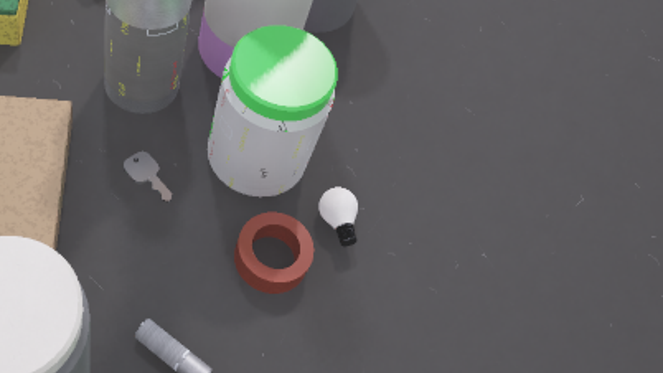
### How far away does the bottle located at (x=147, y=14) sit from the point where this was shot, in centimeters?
48.7 cm.

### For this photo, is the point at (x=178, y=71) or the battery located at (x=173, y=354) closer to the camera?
The battery located at (x=173, y=354).

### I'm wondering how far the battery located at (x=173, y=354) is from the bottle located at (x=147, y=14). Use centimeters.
20.7 cm.

